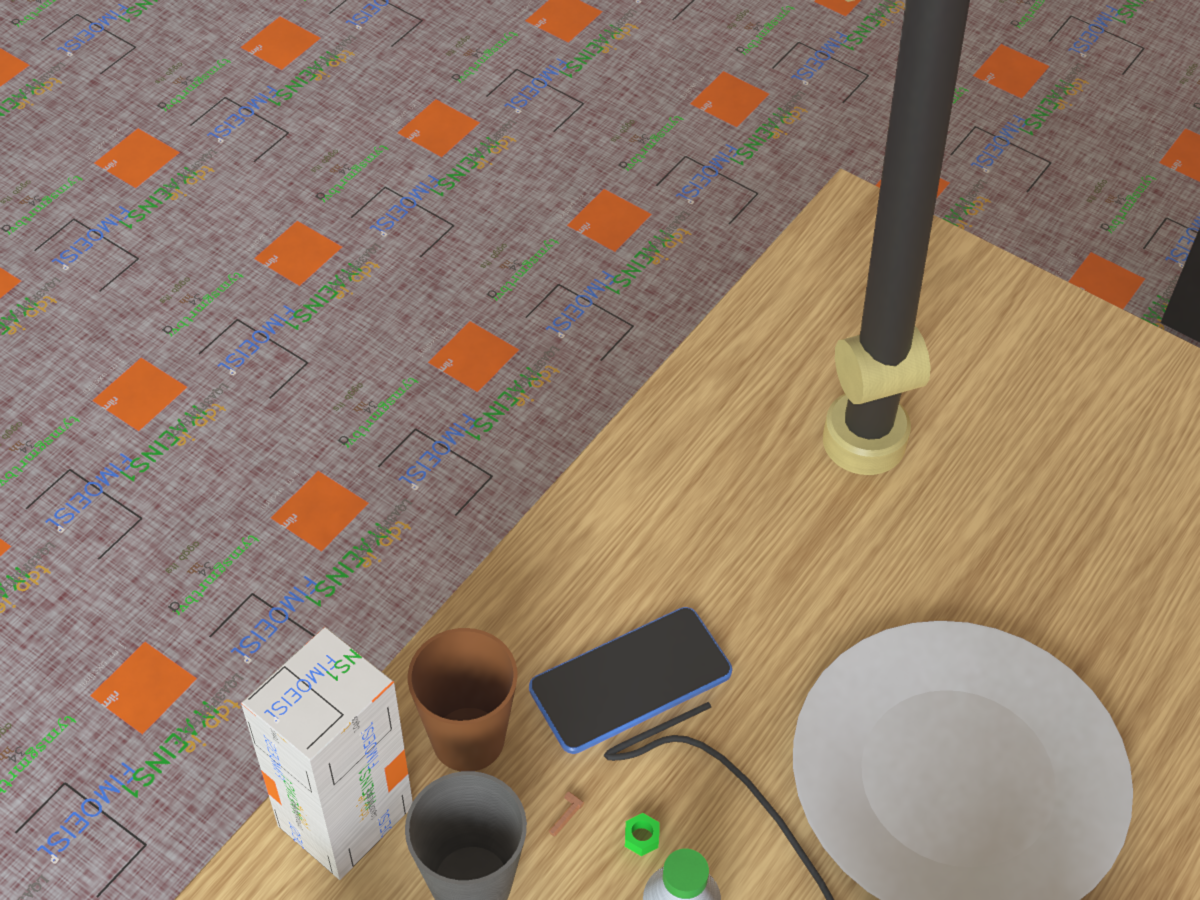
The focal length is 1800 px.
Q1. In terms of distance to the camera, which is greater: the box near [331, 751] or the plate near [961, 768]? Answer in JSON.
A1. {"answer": "plate"}

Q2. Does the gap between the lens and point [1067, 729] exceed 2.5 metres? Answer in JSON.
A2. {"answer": false}

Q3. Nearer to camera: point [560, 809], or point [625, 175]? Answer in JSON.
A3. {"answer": "point [560, 809]"}

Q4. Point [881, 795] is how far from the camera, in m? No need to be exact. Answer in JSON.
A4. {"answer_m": 1.4}

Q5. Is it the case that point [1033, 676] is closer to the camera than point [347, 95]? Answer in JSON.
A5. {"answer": true}

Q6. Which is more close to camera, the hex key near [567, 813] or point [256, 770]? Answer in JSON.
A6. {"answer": "hex key near [567, 813]"}

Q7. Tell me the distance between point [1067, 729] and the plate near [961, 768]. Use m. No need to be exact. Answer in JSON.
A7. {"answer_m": 0.1}

